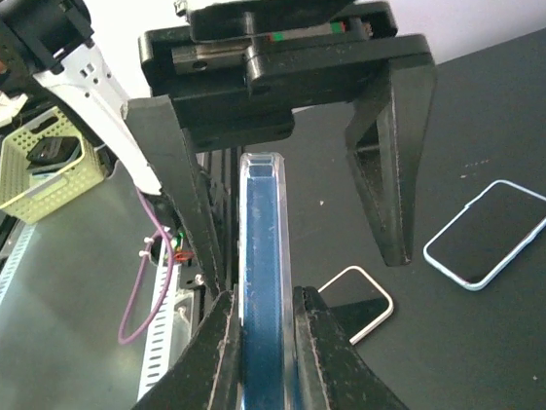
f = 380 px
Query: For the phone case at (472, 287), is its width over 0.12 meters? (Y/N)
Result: N
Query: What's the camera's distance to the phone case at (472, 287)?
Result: The depth is 416 millimeters.
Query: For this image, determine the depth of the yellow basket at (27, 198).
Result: Its depth is about 793 millimeters.
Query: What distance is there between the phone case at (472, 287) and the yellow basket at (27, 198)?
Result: Around 814 millimeters.
